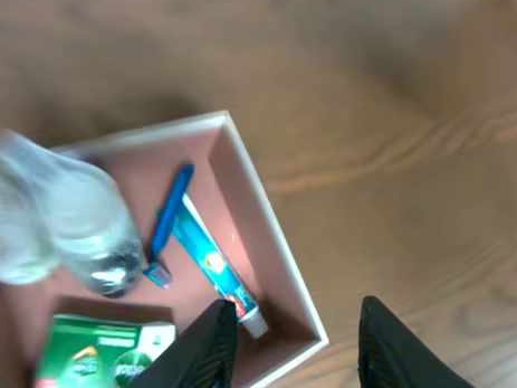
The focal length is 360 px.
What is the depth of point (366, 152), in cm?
44.7
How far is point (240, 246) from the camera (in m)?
0.351
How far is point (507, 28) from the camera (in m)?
0.666
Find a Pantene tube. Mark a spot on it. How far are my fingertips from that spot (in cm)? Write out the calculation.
Where the fingertips would meet: pixel (285, 316), depth ≈ 9.5 cm
Pantene tube: pixel (190, 232), depth ≈ 32.0 cm
Ahead = object depth - fingertip depth = 32.0 - 9.5 = 22.5 cm
Right of the fingertips ≈ -8.6 cm
Down from the fingertips ≈ 0.5 cm
Straight-line distance = √(ahead² + right² + down²) = √(22.5² + (-8.6)² + 0.5²) = 24.1 cm
